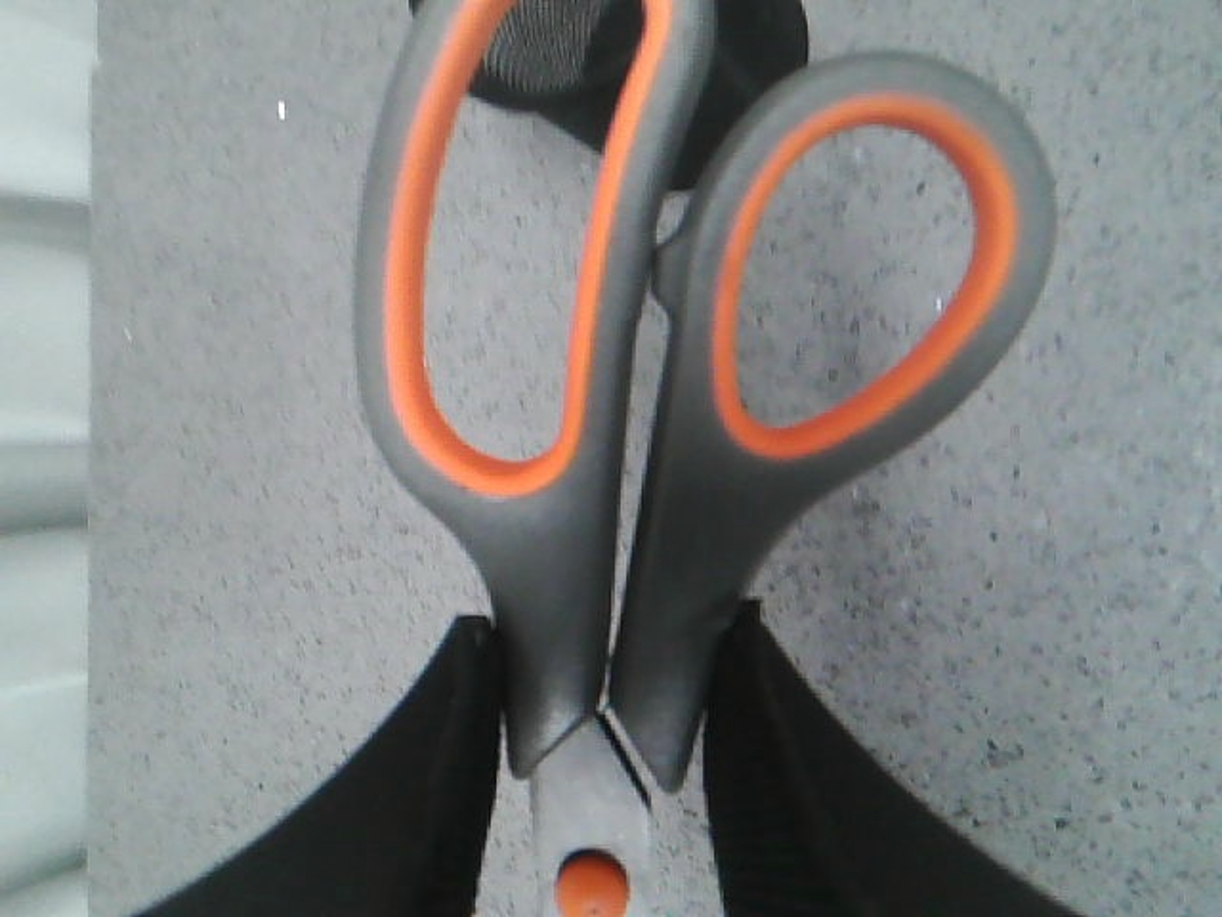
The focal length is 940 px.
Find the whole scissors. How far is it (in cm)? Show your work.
Pixel: (732, 476)
Endpoints: (538, 862), (728, 137)
Size in the image = √((728 - 538)² + (862 - 137)²) = 749 px
Physical size ≈ 9.1 cm
Distance from the camera = focal length × physical size / size in the image = 940 × 9.1 / 749 = 11.4 cm
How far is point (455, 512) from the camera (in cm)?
10.9
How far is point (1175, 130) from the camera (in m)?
0.262
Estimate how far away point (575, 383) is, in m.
0.106
